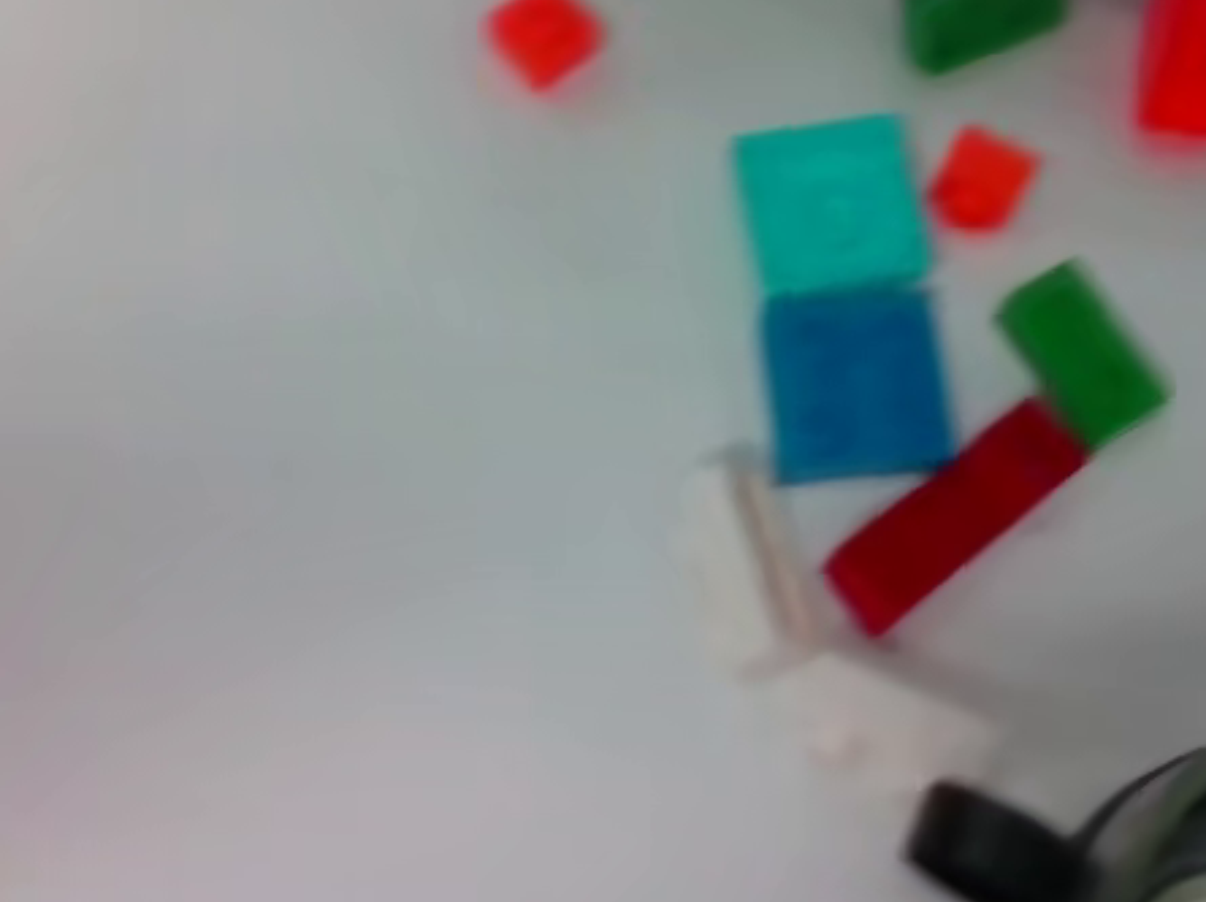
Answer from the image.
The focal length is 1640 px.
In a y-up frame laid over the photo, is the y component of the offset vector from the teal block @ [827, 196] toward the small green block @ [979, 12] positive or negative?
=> Positive
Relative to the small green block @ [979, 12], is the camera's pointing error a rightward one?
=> No
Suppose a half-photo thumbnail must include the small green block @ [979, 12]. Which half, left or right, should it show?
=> Right
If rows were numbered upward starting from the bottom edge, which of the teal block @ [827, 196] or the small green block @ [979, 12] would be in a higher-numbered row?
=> The small green block
